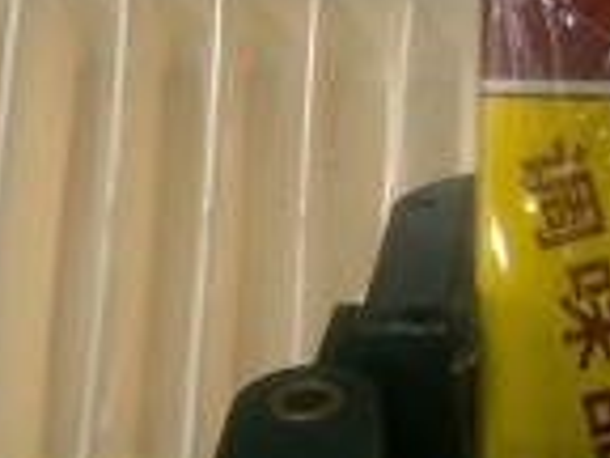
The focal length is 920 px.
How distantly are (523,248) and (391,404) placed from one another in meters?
0.02

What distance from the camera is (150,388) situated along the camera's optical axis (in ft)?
0.93

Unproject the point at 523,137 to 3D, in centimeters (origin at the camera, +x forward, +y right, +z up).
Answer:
(7.9, 1.9, 0.8)

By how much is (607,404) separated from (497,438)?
1.0cm

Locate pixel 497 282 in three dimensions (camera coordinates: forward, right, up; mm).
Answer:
(81, 17, -5)

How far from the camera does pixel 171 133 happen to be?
292 millimetres

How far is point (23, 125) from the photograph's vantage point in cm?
26.6

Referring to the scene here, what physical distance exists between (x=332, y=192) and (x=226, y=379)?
6.4 cm

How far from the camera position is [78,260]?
0.947 ft

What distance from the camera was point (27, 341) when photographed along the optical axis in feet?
0.91

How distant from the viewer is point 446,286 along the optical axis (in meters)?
0.08

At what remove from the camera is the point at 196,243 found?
28.8 centimetres

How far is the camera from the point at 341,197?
11.35 inches

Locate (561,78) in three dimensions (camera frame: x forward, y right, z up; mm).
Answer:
(78, 22, 13)

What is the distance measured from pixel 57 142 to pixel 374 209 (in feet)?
0.31

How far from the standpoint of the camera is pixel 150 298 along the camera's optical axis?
289 millimetres

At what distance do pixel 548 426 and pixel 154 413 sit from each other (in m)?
0.21

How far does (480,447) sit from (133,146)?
21.4 cm
